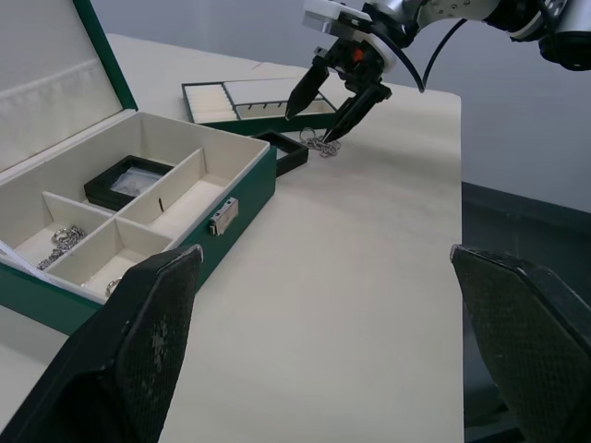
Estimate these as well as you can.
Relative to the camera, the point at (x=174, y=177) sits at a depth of 35.4 centimeters.
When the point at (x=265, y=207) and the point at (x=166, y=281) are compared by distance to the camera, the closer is the point at (x=166, y=281).
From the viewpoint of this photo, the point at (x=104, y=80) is 37.7 centimeters away.
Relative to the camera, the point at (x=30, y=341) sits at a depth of 24.0 centimeters.
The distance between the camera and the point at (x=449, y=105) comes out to 63.9 centimeters.
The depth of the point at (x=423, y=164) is 47.2 centimeters.
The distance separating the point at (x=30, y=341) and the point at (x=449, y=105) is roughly 66.6 centimeters.
